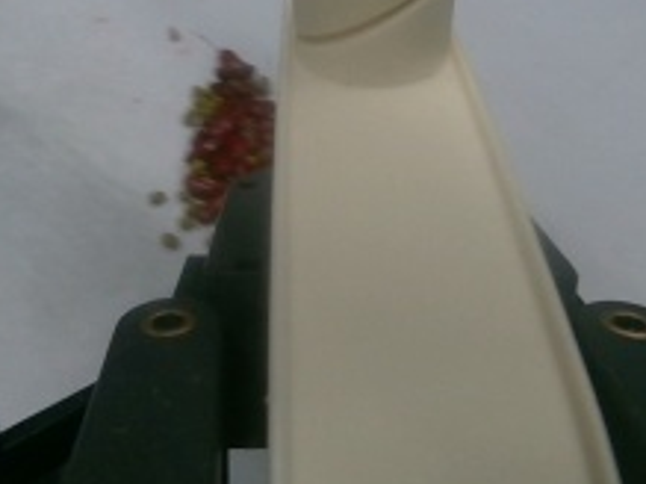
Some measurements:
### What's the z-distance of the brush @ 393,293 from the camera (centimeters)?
7.7 cm.

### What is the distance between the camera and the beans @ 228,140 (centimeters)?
23.2 cm.

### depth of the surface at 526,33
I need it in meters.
0.302 m.

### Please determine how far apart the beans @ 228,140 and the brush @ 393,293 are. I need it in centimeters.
16.7 cm.

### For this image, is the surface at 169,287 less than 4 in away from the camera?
No.

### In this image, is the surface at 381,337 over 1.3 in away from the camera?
Yes.

